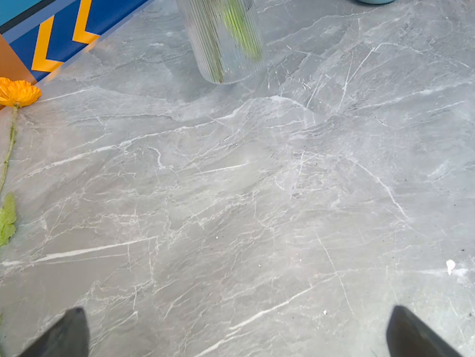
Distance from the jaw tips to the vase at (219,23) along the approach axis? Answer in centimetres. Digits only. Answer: 28.2
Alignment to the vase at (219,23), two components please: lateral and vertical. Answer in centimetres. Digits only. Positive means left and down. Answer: +1.6, -5.3
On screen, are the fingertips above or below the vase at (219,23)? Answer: below
